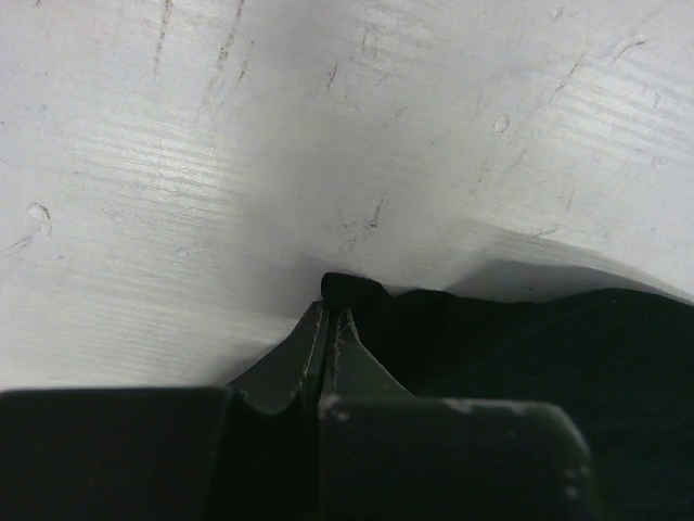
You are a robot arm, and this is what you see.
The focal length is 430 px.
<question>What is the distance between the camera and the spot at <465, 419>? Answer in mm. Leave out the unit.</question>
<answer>32</answer>
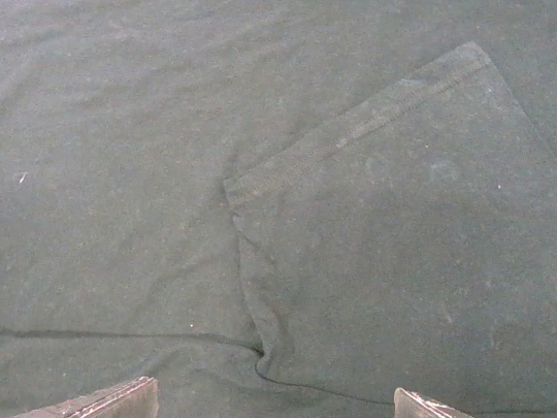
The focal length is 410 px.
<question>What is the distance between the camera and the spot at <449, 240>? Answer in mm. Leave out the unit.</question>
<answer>238</answer>
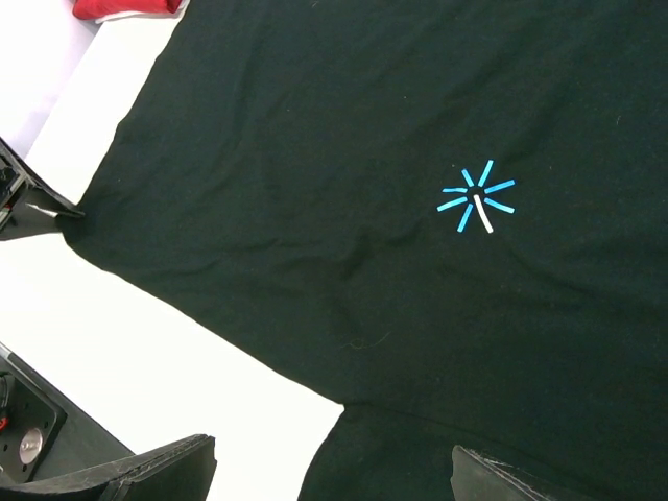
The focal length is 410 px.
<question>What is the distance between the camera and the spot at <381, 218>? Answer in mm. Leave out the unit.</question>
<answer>291</answer>
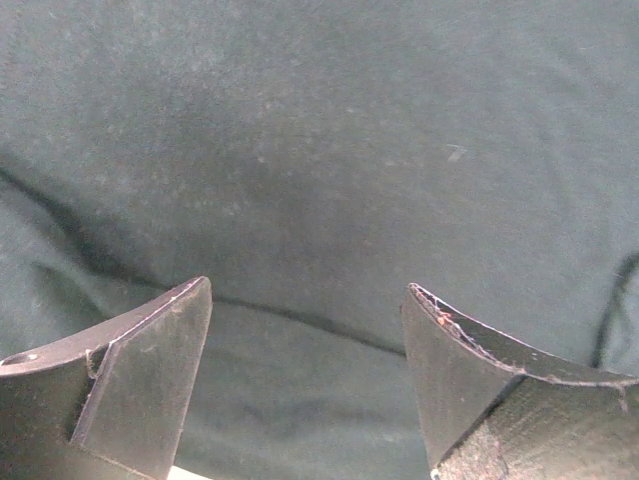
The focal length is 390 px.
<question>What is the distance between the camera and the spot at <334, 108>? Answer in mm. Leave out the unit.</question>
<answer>177</answer>
